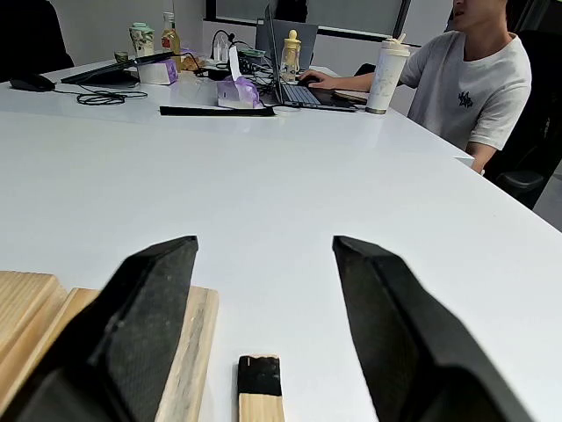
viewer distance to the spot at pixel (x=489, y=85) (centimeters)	81.1
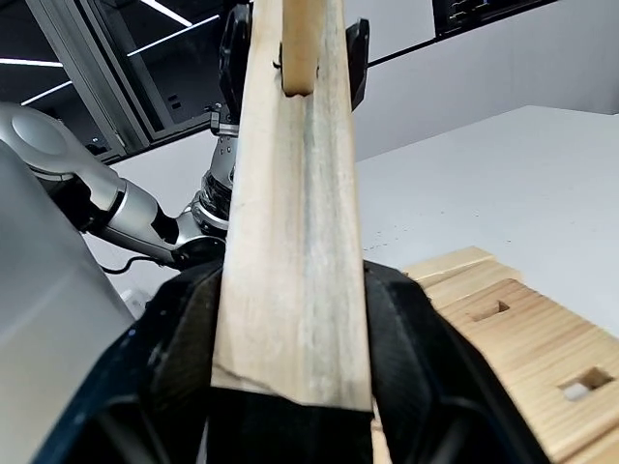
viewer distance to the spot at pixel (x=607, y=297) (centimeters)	26.0
